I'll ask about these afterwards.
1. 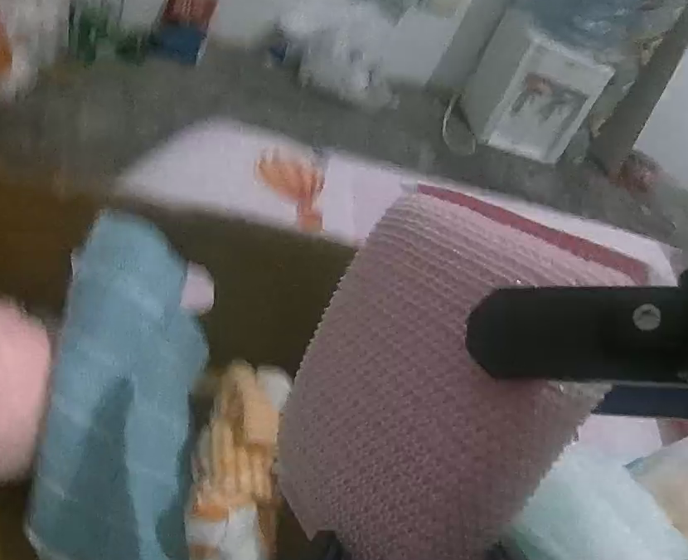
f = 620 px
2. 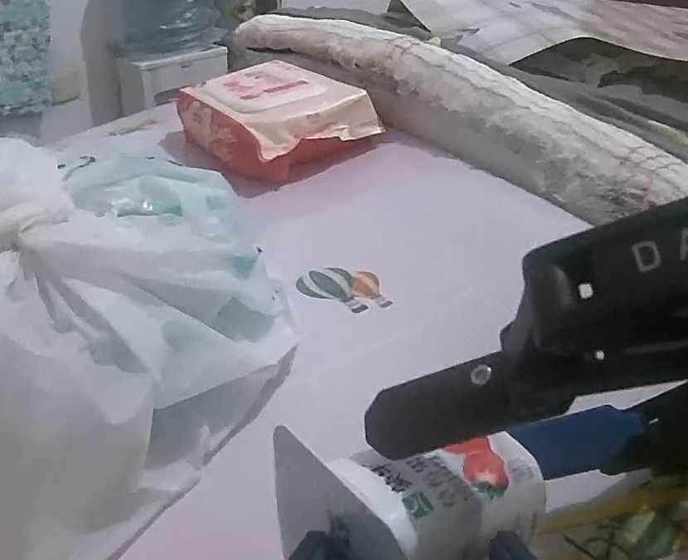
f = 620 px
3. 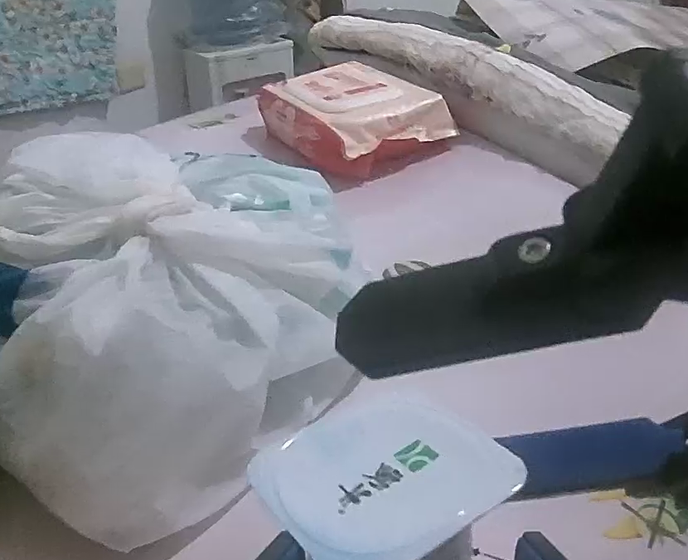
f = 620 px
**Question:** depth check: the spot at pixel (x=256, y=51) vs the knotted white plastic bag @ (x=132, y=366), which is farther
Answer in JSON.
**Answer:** {"value": "spot at pixel (x=256, y=51)"}

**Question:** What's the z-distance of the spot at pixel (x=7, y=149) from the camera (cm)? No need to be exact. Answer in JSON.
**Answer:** {"value_cm": 168}

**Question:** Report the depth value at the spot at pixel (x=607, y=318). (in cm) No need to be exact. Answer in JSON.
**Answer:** {"value_cm": 10}

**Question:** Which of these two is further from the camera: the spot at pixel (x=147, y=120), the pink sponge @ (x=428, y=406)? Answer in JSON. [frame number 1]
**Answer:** {"value": "spot at pixel (x=147, y=120)"}

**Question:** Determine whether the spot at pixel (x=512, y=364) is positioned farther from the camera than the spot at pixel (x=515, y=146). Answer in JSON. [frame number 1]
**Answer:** {"value": false}

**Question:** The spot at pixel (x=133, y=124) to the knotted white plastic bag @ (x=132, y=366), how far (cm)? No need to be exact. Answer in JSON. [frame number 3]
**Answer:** {"value_cm": 183}

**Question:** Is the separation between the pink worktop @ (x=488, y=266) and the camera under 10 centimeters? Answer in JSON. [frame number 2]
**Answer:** {"value": false}

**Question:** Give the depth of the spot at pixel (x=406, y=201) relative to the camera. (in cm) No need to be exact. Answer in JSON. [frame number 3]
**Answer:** {"value_cm": 44}

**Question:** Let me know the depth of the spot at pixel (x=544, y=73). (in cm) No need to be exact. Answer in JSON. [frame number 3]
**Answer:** {"value_cm": 48}

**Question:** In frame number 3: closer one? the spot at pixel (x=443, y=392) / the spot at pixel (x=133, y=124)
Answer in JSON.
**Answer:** {"value": "spot at pixel (x=443, y=392)"}

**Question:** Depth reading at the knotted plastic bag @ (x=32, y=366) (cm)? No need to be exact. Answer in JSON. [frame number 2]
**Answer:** {"value_cm": 17}

